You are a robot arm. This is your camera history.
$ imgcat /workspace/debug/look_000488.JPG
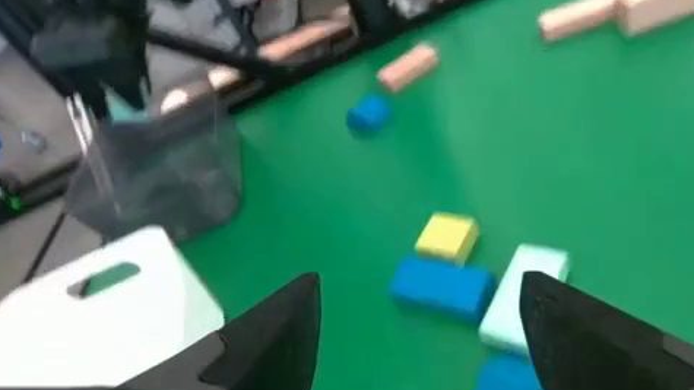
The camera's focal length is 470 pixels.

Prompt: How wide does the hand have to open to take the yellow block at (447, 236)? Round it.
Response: I'd put it at 0.04 metres.

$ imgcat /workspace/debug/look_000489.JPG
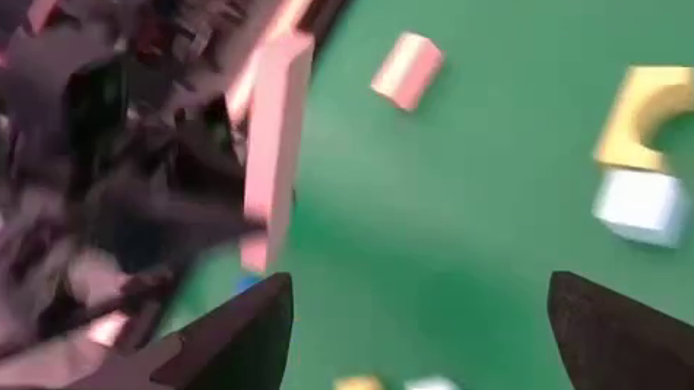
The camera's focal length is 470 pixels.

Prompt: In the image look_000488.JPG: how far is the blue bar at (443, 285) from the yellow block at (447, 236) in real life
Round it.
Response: 0.04 metres

